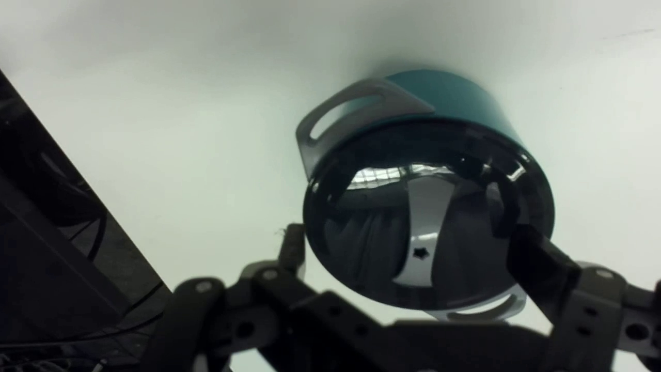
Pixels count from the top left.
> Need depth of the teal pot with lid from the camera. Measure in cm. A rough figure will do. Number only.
16
